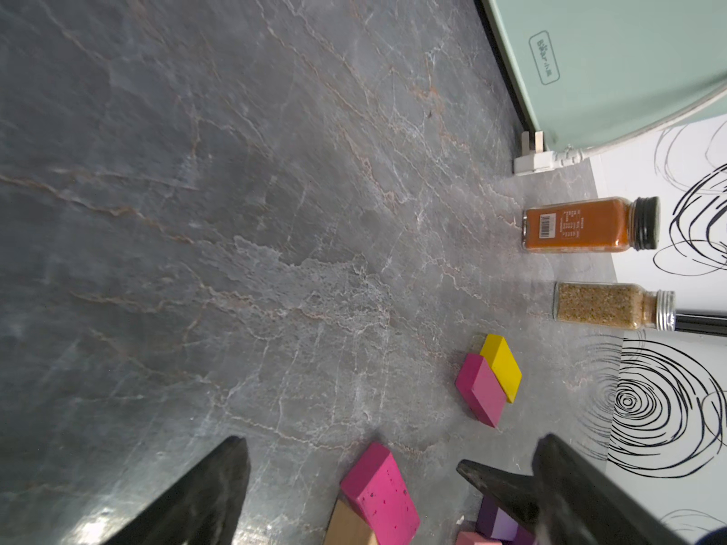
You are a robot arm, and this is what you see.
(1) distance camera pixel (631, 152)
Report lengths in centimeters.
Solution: Close to 48.4 cm.
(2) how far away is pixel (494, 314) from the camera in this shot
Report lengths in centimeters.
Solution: Roughly 27.2 cm.
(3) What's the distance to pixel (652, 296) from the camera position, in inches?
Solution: About 12.1 in.
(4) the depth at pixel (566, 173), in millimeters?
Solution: Close to 397 mm.
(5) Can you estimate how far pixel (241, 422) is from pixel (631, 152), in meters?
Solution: Around 0.668 m, point to point.
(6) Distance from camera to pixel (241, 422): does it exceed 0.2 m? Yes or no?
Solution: no
